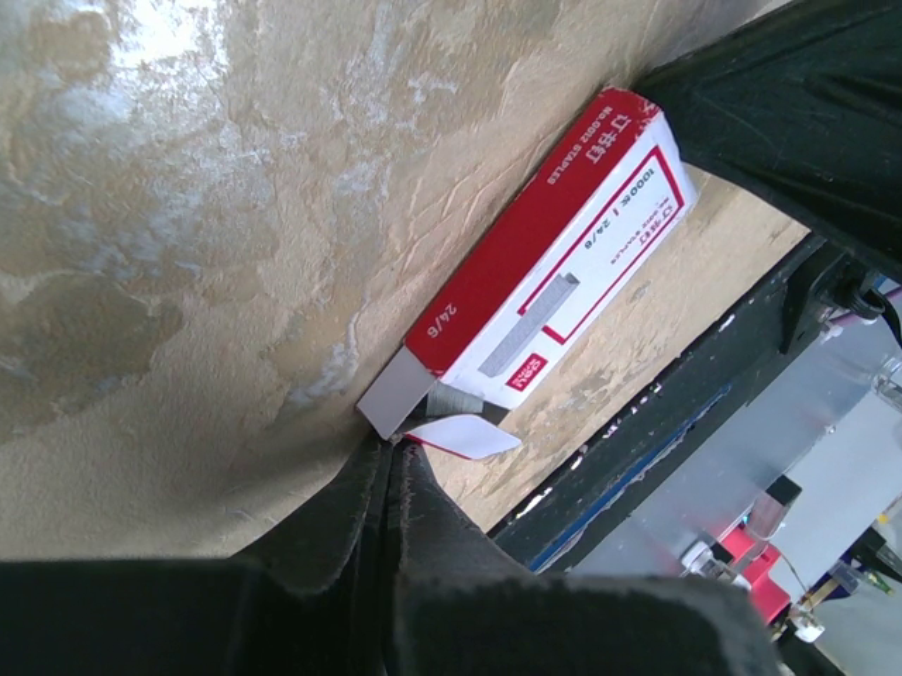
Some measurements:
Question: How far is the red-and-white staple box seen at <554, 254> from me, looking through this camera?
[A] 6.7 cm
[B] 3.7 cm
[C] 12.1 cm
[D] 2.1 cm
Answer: [C] 12.1 cm

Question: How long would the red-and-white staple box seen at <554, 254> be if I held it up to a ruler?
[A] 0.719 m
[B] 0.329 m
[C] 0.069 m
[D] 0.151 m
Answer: [C] 0.069 m

